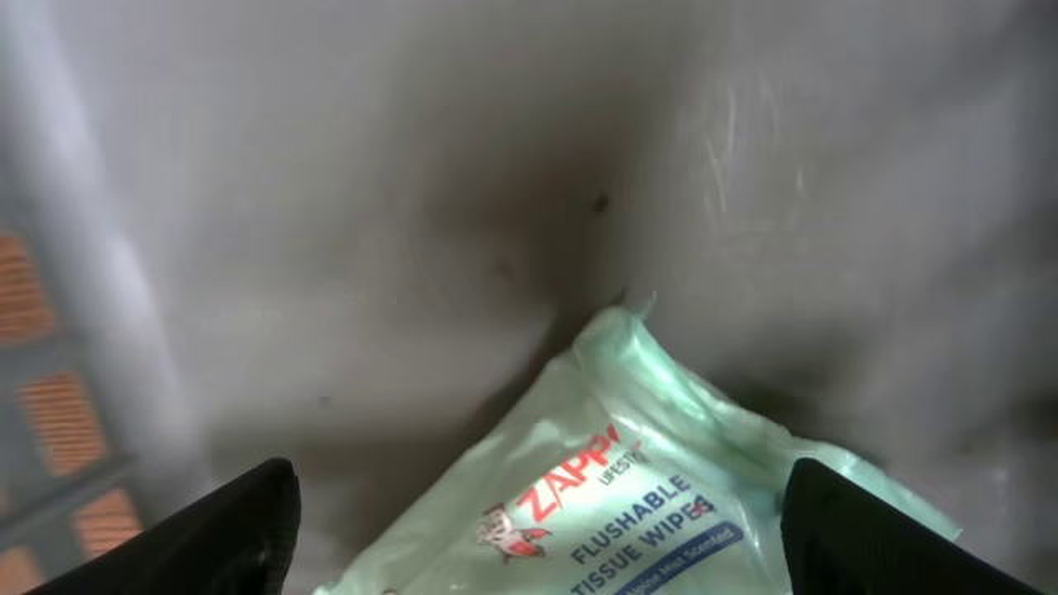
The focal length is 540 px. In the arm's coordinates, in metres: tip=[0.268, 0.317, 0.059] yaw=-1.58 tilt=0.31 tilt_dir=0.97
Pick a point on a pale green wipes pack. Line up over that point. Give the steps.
Pale green wipes pack: pixel (662, 480)
Going straight down, the gripper lands at: (544, 447)
Gap right in the image ≈ 0.023 m
Gap up in the image ≈ -0.003 m
Image right, in the arm's axes = (cos(yaw), sin(yaw)) = (cos(-1.58), sin(-1.58)) = (-0.009, -1.000)
Image up, in the arm's axes = (-sin(yaw), cos(yaw)) = (1.000, -0.009)
Move = gap right × image right + gap up × image up = 0.023 × (-0.009, -1.000) + (-0.003) × (1.000, -0.009) = (-0.003, -0.023) m
Goal = tip + move = (0.268, 0.317) + (-0.003, -0.023) = (0.265, 0.294) m
Distance to move = √((-0.003)² + (-0.023)²) = 0.023 m
Already lined up (within 0.02 m)? 0.023 ≥ 0.02, so no
